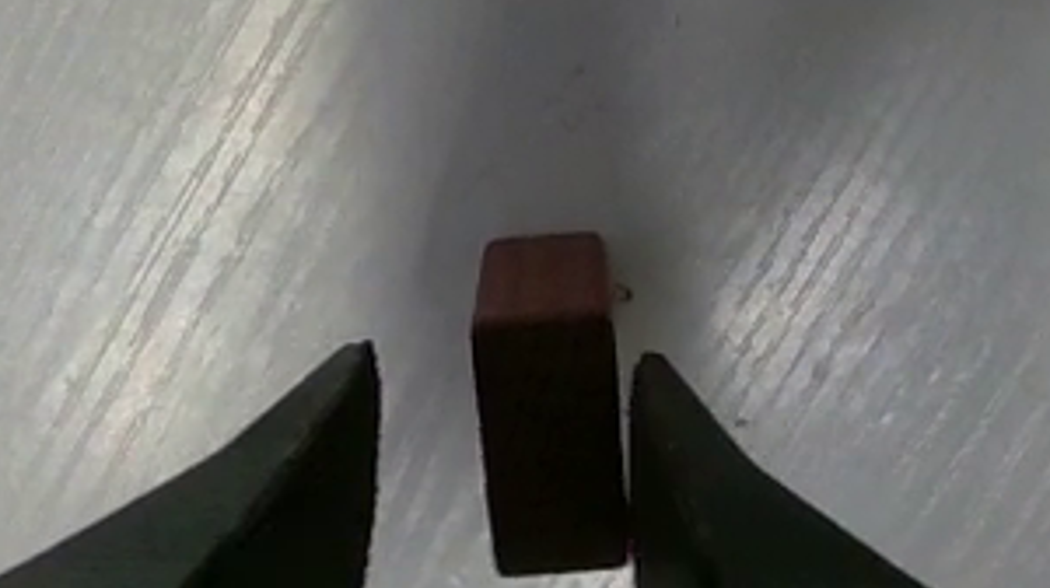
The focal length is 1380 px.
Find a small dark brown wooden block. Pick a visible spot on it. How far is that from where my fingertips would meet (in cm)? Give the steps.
Where the fingertips would meet: pixel (497, 375), depth ~ 14.9 cm
Small dark brown wooden block: pixel (544, 344), depth ~ 13.7 cm
Forward = object depth - fingertip depth = 13.7 - 14.9 = -1.2 cm
Right of the fingertips ~ 0.5 cm
Down from the fingertips ~ -0.4 cm
Distance = sqrt(forward**2 + right**2 + down**2) = sqrt((-1.2)**2 + 0.5**2 + (-0.4)**2) = 1.4 cm
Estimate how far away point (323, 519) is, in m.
0.118
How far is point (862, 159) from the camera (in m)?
0.163
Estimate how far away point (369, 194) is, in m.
0.164
